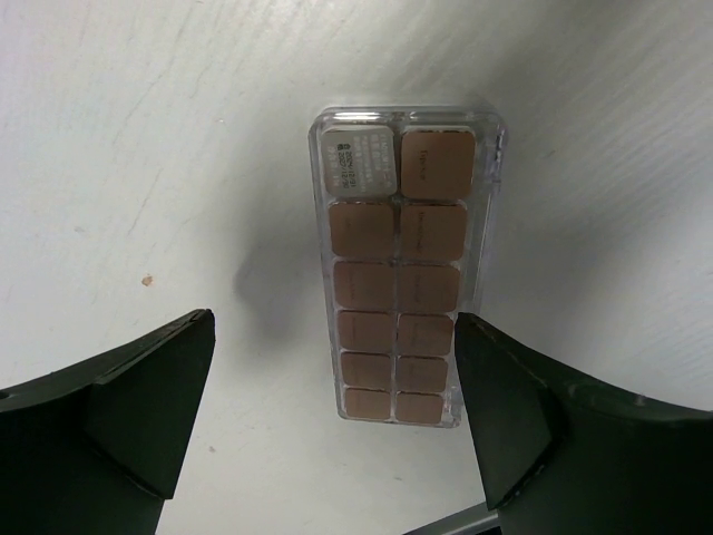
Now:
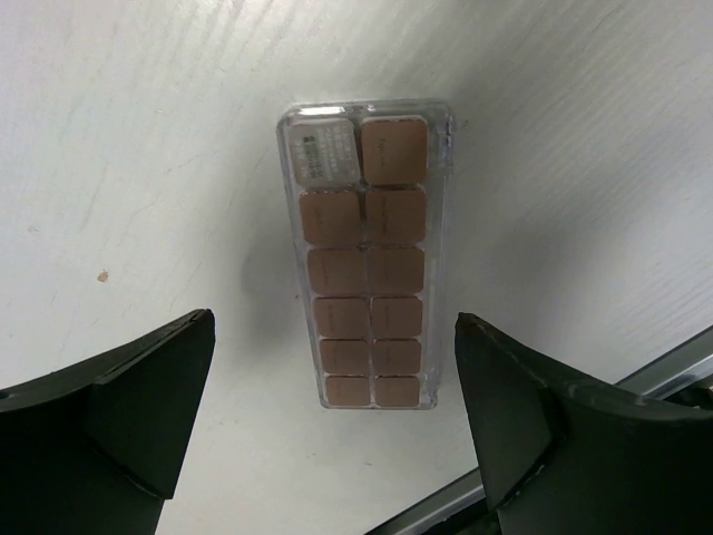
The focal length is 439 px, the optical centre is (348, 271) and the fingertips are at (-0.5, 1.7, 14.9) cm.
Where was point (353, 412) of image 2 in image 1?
[373, 425]
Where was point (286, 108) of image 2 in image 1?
[320, 111]
